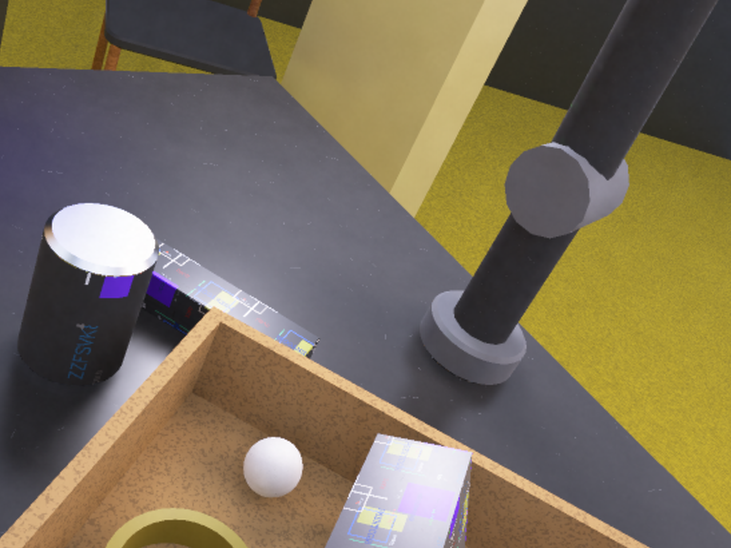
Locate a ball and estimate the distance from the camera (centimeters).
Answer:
(273, 467), 56.8 centimeters

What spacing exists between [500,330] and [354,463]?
0.216 meters

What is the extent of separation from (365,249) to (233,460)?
1.116 ft

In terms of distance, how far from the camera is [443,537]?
476 millimetres

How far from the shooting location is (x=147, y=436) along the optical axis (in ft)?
1.863

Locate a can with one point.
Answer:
(86, 293)

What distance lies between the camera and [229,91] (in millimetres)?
1050

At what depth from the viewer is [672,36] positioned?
0.620 meters

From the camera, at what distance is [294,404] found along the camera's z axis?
0.615 metres

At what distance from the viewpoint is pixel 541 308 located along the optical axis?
9.193 feet

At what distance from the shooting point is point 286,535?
0.573 meters

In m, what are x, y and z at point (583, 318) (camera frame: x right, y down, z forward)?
(0.720, 0.148, 2.854)

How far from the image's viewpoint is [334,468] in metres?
0.631

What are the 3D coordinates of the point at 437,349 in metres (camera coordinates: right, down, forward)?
(0.065, 0.068, 0.782)

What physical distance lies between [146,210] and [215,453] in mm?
283

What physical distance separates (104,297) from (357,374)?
9.81 inches
